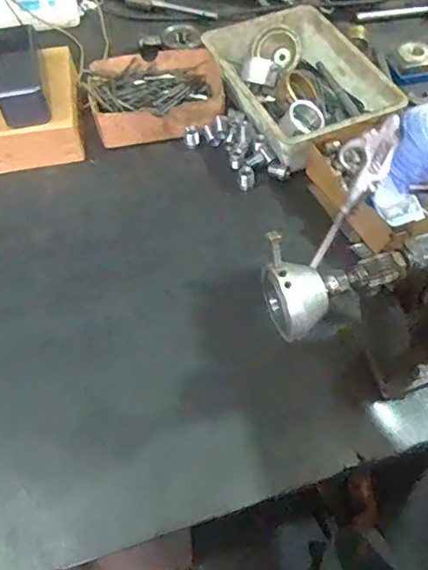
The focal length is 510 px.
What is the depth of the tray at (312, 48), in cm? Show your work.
Opposite edges: (216, 28), (302, 169)
Physical size ≈ 21.9 cm
Size in the image = √((302 − 216)² + (169 − 28)²) = 165 px
Distance from the camera = focal length × physical size / size in the image = 510 × 21.9 / 165 = 67.7 cm
